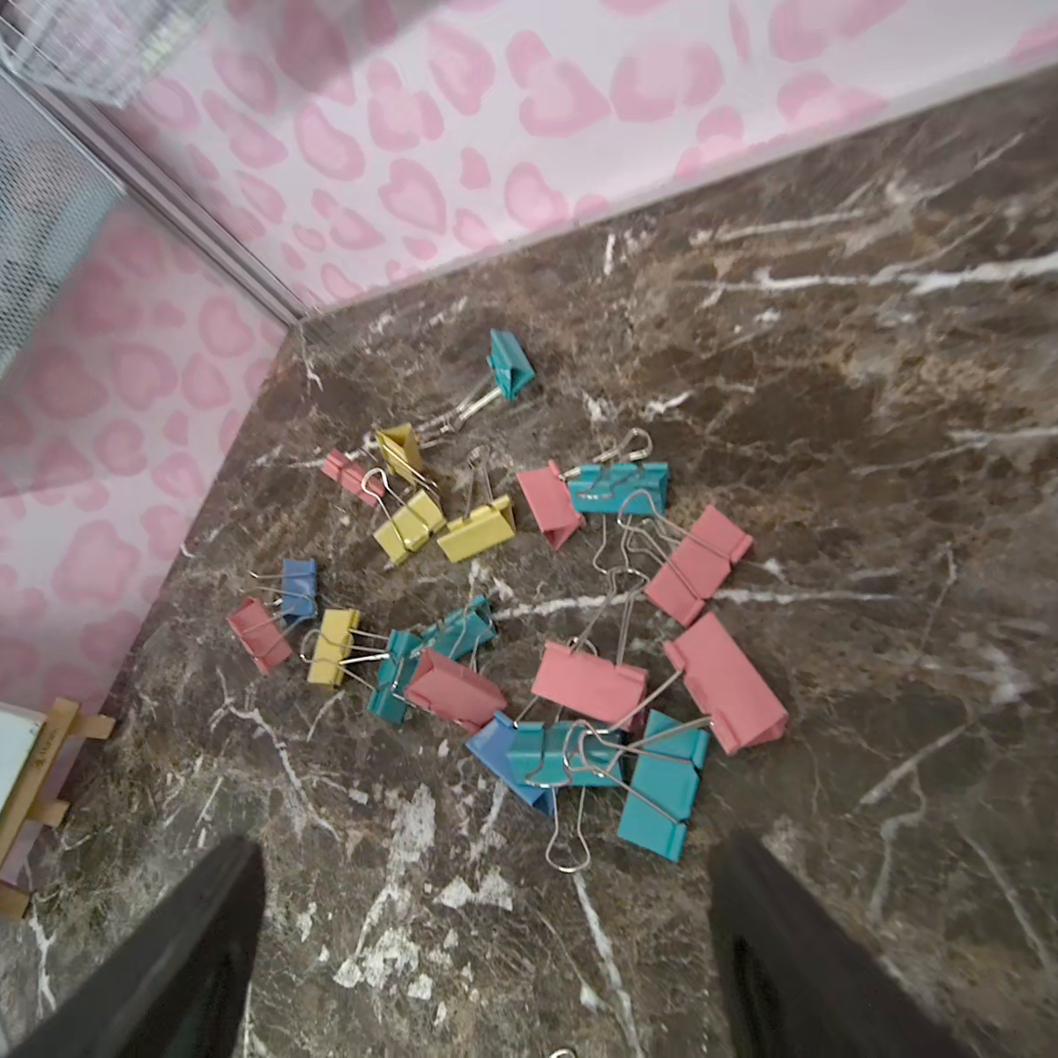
Sweeping your eyes across this photo in one direction, from which side, left or right, should you start so that the yellow clip at [485, 526] is seen before the pink clip at [732, 692]? Format: JSON
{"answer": "left"}
If the pink clip at [732, 692] were stacked directly on top of the yellow clip at [485, 526], which way would the pink clip at [732, 692] have to shift sideways in the image: left or right? Format: JSON
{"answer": "left"}
Starting at the camera, which would the arm touch after the longer straight move, the pink clip at [732, 692] or the yellow clip at [485, 526]? Format: JSON
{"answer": "the yellow clip"}
If the yellow clip at [485, 526] and the pink clip at [732, 692] swapped places, would the yellow clip at [485, 526] end up closer to the camera than it is now? Format: JSON
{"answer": "yes"}
